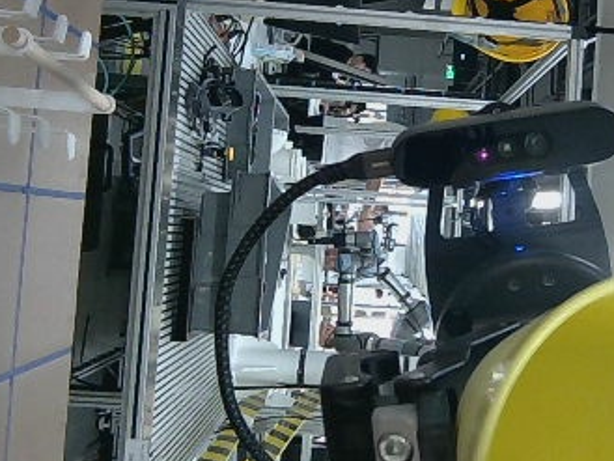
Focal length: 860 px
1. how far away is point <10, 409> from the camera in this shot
Somewhere near 119.5 cm.
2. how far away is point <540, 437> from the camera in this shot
Somewhere near 22.7 cm.
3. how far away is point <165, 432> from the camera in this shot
Somewhere near 215.7 cm.
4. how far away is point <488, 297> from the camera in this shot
Somewhere near 28.8 cm.
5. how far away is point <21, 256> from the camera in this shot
Somewhere near 118.4 cm.
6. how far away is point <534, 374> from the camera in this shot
Somewhere near 22.5 cm.
